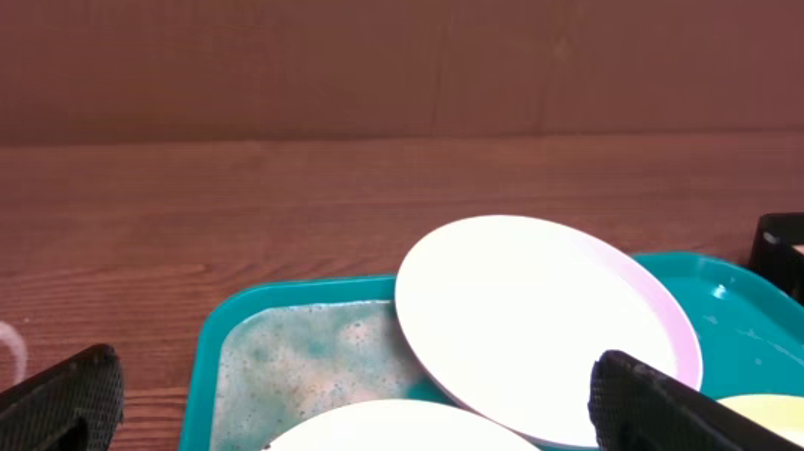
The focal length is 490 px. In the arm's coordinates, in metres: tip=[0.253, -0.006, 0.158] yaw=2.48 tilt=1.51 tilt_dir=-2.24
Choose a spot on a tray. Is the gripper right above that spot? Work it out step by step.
Tray: at (765, 339)
Spot straight below the gripper: below the image
Offset right in the image ≈ 0.284 m
Offset up in the image ≈ 0.172 m
Image right, in the arm's axes = (cos(yaw), sin(yaw)) = (cos(2.48), sin(2.48)) = (-0.789, 0.614)
Image up, in the arm's axes = (-sin(yaw), cos(yaw)) = (-0.614, -0.789)
Move = offset right × image right + offset up × image up = 0.284 × (-0.789, 0.614) + 0.172 × (-0.614, -0.789) = (-0.330, 0.039) m
Goal = tip + move = (0.253, -0.006) + (-0.330, 0.039) = (-0.077, 0.033) m
Distance to move = √((-0.330)² + 0.039²) = 0.332 m
Lined up (within 0.02 m)? 0.332 ≥ 0.02, so no
